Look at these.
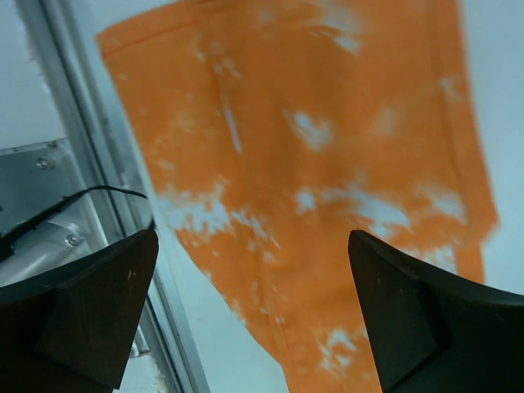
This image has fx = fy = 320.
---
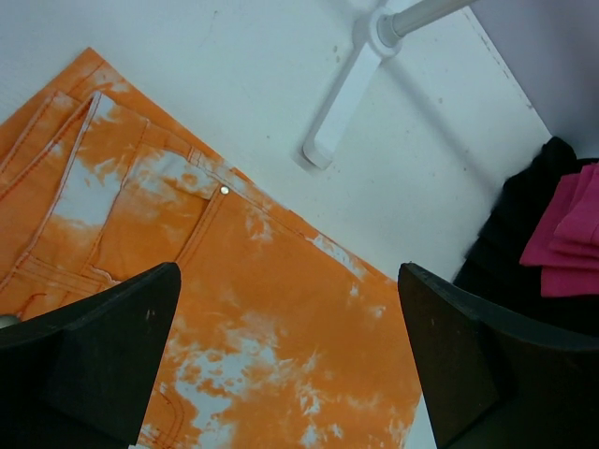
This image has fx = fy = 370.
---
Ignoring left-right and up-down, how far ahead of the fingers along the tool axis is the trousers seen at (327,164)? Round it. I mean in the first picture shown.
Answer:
0.07 m
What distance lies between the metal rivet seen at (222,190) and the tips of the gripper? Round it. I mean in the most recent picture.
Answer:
0.18 m
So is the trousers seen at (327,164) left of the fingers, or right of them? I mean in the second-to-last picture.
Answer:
Right
